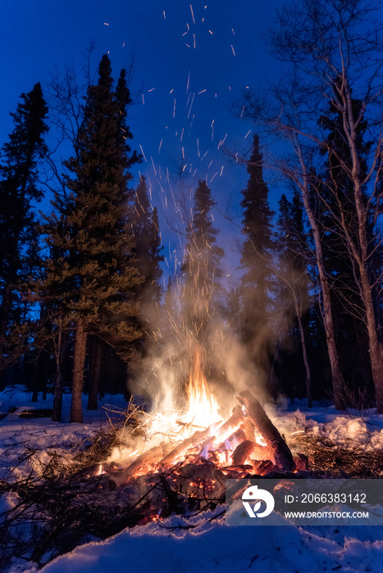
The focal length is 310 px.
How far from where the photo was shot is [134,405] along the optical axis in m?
6.65

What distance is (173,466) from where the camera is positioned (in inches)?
181

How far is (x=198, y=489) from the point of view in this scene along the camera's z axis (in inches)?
146

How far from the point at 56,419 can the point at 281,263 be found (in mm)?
17146

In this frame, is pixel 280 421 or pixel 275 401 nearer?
pixel 280 421

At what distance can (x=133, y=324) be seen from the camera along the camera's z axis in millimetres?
13406

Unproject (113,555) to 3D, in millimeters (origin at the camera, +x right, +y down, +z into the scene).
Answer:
(-581, 2009, 2287)

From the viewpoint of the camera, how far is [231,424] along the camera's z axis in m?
5.39

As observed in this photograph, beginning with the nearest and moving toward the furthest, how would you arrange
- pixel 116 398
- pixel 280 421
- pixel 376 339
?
pixel 280 421, pixel 376 339, pixel 116 398

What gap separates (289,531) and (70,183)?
11436mm

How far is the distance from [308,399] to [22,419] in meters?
15.0

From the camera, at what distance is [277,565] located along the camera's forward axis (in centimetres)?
214

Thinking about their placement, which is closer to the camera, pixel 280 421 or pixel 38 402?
pixel 280 421

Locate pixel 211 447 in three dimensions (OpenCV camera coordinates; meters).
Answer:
(0.33, 2.74, 5.21)

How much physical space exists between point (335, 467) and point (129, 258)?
32.5 ft

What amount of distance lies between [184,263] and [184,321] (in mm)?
8160

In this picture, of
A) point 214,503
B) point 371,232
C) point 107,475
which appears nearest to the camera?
point 214,503

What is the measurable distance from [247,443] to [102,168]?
10166 mm

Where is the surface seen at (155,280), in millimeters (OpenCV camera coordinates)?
(-2377, -405, 20203)

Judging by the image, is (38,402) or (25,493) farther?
(38,402)

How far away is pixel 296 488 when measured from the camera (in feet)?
11.6

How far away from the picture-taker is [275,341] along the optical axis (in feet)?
79.5

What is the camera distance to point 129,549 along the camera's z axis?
236 cm
